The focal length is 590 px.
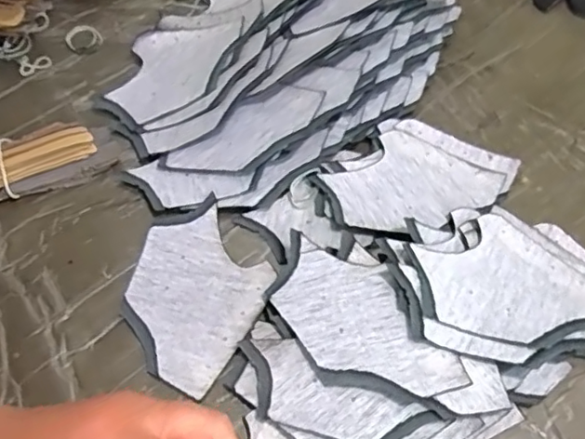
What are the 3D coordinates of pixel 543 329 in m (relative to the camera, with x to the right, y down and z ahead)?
(0.163, 0.071, 0.378)

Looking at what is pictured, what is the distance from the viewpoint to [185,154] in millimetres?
470

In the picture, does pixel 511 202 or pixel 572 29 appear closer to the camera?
pixel 511 202

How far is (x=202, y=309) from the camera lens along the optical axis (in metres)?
0.412

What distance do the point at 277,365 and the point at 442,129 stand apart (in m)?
0.257

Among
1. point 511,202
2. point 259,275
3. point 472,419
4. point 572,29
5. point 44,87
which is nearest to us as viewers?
point 472,419

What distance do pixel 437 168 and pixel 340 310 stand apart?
6.25 inches

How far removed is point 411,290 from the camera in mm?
388

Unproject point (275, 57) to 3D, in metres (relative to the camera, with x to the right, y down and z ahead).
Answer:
(-0.014, -0.136, 0.491)

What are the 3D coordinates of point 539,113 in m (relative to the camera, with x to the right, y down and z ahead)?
(0.222, -0.095, 0.523)

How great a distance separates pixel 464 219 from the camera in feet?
1.437

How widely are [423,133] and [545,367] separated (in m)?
0.212

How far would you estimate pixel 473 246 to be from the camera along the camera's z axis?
422 millimetres

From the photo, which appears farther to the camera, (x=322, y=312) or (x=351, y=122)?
(x=351, y=122)

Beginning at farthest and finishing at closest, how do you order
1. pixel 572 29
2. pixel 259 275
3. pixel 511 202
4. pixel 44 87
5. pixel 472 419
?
pixel 572 29 > pixel 44 87 > pixel 511 202 > pixel 259 275 > pixel 472 419

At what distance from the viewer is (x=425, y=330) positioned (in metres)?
0.376

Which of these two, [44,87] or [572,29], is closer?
[44,87]

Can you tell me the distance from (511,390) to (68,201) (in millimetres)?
350

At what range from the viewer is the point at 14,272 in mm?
421

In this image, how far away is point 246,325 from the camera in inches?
15.82

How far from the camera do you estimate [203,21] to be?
1.800 ft

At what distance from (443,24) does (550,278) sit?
0.261 metres

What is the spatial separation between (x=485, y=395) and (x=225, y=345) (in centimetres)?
17.0
